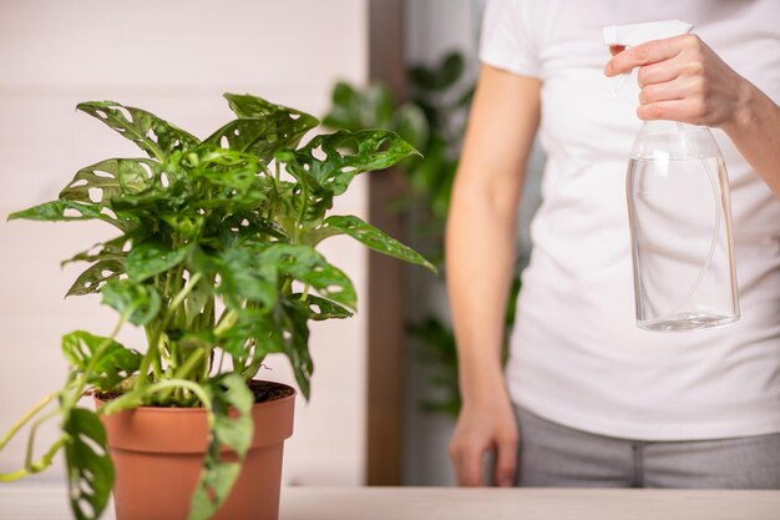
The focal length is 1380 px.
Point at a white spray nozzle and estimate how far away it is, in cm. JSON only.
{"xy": [642, 35], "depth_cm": 106.7}
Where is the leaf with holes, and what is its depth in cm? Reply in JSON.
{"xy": [348, 156], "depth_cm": 99.1}
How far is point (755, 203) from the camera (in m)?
1.277
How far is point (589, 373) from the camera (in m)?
1.333
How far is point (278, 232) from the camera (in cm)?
97.9
